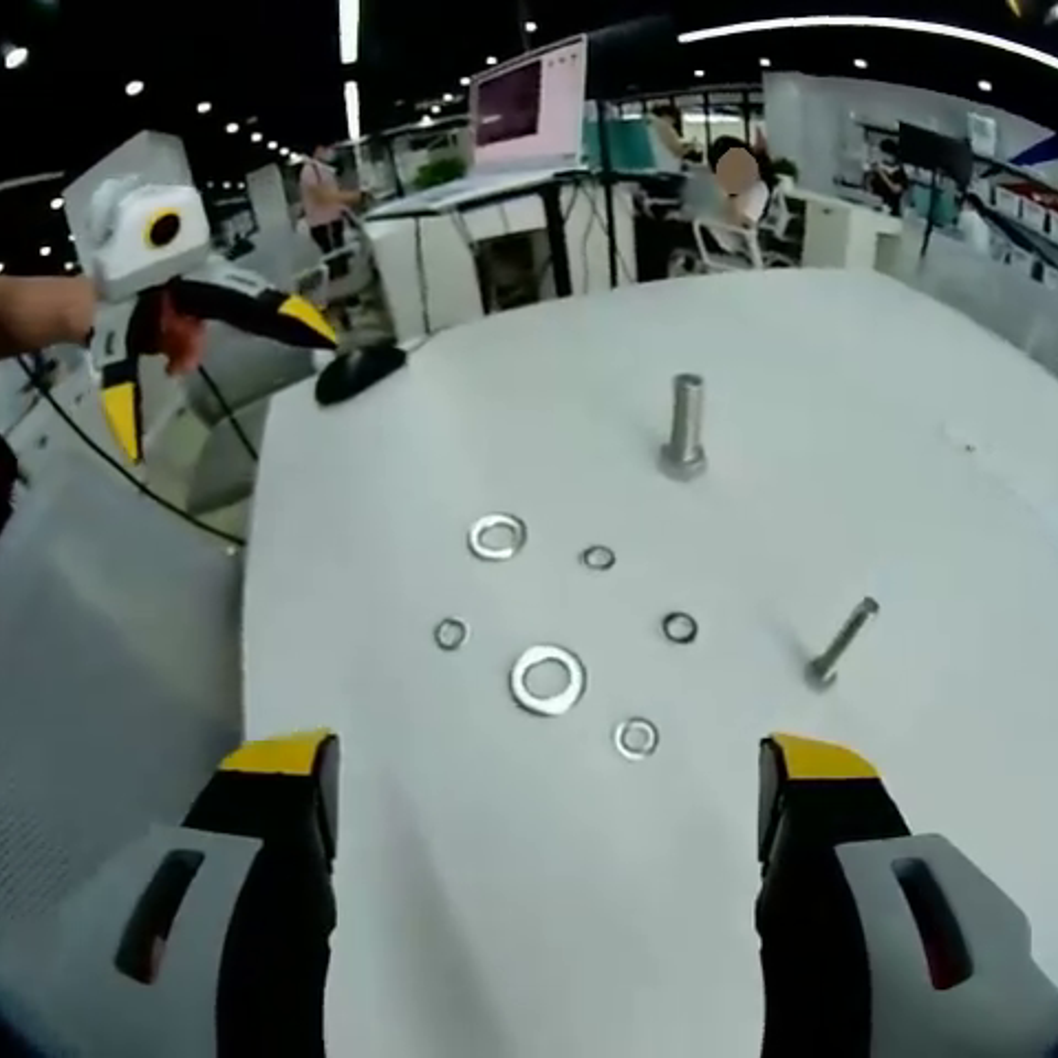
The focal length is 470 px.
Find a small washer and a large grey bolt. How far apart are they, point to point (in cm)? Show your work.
Small washer: pixel (483, 523), depth ≈ 28.1 cm
Large grey bolt: pixel (679, 457), depth ≈ 27.9 cm
Offset in the image plane ≈ 12.8 cm
Depth offset = 28.1 - 27.9 = 0.2 cm
Total distance = sqrt(offset in the image plane^2 + depth offset^2) = sqrt(12.8^2 + 0.2^2) = 12.8 cm
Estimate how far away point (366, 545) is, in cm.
28.1
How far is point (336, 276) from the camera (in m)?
2.425
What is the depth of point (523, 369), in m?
0.418
